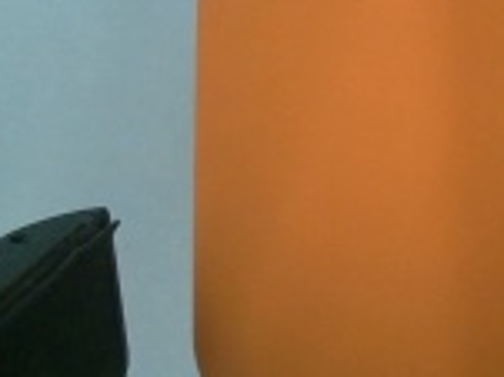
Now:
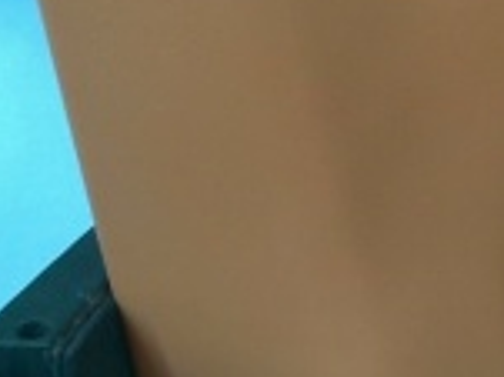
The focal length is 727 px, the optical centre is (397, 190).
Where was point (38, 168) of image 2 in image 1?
out of view
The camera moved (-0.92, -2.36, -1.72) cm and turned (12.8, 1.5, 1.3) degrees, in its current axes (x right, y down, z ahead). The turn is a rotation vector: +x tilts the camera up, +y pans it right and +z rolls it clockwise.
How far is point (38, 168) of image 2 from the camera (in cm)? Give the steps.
Match in image 1: out of view, so can't triangulate
Depth ≈ 24.0 cm
